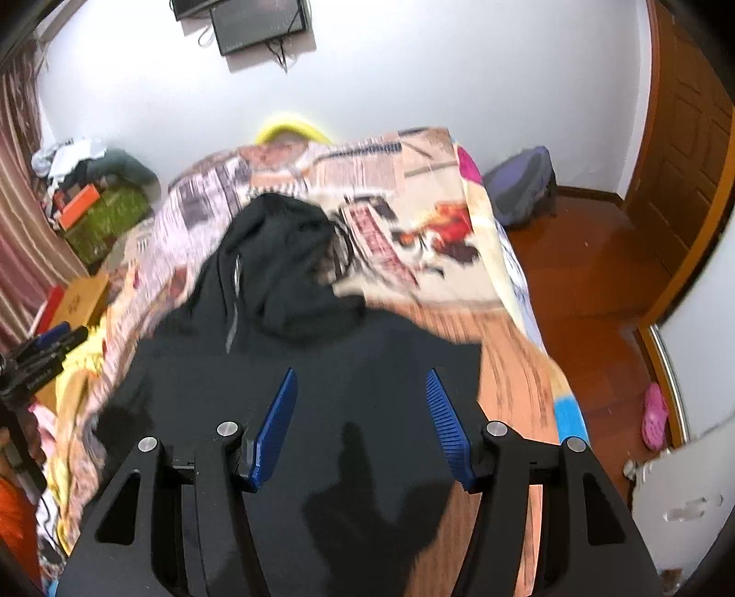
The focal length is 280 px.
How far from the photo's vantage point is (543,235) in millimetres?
1133

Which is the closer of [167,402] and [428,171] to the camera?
[167,402]

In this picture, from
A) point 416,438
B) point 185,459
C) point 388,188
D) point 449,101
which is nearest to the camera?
point 185,459

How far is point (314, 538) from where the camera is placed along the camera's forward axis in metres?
0.147

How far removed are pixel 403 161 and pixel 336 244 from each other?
0.928 feet

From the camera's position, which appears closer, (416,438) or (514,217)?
(416,438)

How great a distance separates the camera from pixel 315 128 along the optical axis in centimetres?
113.5

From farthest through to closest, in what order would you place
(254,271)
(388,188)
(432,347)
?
(388,188) → (254,271) → (432,347)

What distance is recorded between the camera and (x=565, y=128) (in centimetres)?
98.8

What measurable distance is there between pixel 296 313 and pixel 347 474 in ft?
0.515

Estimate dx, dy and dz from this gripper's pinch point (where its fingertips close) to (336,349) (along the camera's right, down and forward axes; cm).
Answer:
(-2.2, 0.4, 12.8)

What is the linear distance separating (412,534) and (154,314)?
21.74 inches

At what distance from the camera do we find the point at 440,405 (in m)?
0.094

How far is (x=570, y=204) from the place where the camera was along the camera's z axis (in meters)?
1.262

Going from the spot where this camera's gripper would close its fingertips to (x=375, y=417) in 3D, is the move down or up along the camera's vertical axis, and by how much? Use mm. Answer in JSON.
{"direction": "down", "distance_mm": 53}

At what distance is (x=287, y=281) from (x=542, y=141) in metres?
1.575

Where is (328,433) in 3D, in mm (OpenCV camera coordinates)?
(-25, 104, 211)

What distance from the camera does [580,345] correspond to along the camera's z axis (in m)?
0.772

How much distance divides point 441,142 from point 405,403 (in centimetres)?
60.2

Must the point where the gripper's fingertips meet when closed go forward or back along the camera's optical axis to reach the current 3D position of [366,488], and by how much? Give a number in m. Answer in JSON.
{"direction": "forward", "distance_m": 0.045}

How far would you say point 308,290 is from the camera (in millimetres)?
278

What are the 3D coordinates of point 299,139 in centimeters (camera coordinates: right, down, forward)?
(-27.9, -78.3, 115.1)

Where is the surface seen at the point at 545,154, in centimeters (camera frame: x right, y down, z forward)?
(82.8, -66.7, 91.7)

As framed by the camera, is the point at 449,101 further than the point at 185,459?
Yes

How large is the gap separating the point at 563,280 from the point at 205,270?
123.7cm

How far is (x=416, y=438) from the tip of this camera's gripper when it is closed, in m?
0.101

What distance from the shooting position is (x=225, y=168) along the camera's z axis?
572 millimetres
